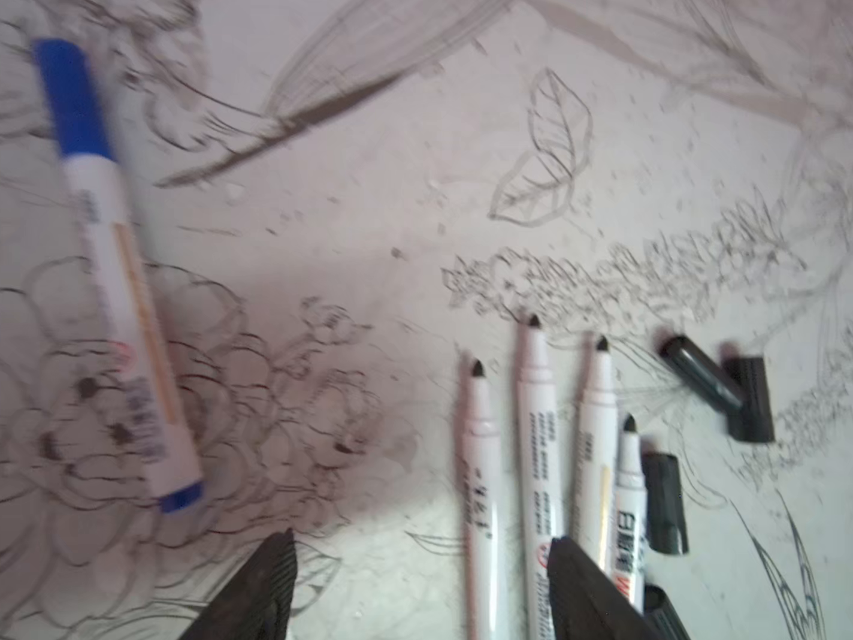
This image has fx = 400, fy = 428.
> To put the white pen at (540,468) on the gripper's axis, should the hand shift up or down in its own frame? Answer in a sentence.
For pointing at the white pen at (540,468), the required vertical shift in the tool frame is down.
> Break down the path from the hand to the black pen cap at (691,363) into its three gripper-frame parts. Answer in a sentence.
It needs 11.1 centimeters right, 0.3 centimeters up and 7.7 centimeters forward.
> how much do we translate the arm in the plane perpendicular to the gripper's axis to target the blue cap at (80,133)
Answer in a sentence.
I'd say 10.0 centimeters left and 8.2 centimeters up.
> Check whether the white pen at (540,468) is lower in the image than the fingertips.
No.
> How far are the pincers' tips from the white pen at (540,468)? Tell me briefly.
About 6.9 centimeters straight-line.
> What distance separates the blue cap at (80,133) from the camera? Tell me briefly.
12.2 centimeters.
